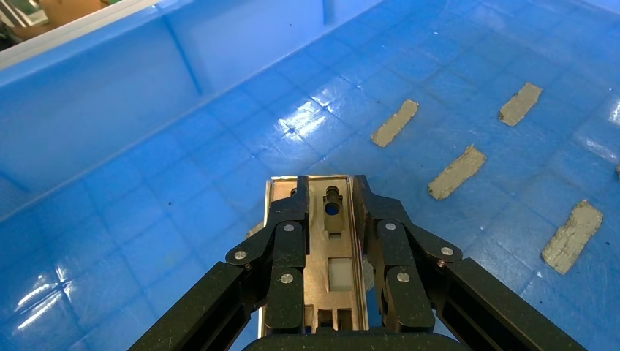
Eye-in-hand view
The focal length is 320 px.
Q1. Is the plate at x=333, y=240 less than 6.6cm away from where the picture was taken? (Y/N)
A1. N

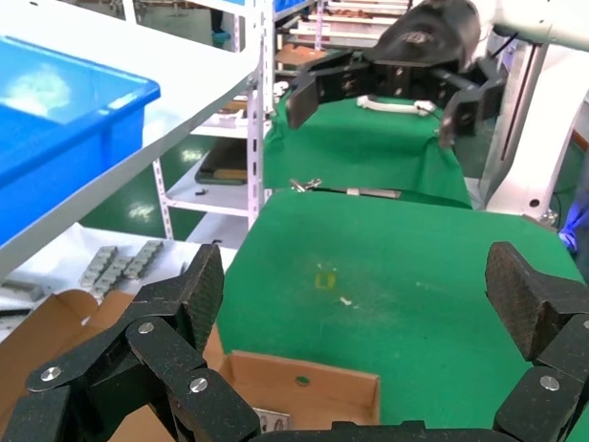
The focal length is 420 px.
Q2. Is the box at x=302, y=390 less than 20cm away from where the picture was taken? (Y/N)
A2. N

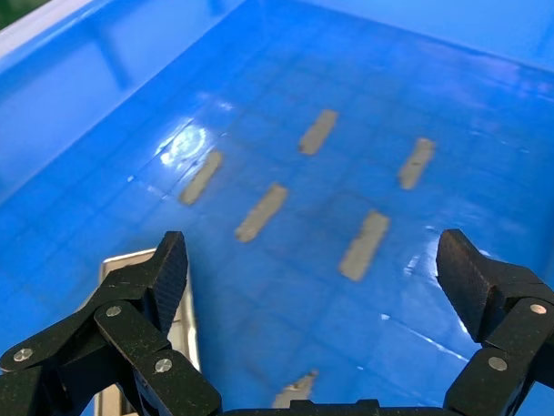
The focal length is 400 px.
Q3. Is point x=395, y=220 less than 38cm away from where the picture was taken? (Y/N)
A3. Y

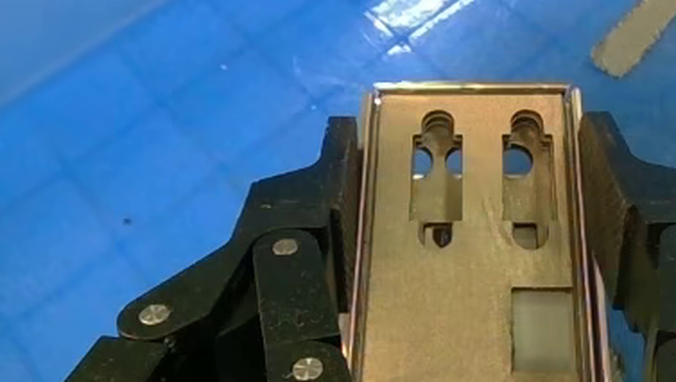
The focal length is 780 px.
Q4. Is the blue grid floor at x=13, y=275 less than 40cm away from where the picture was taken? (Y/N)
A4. Y

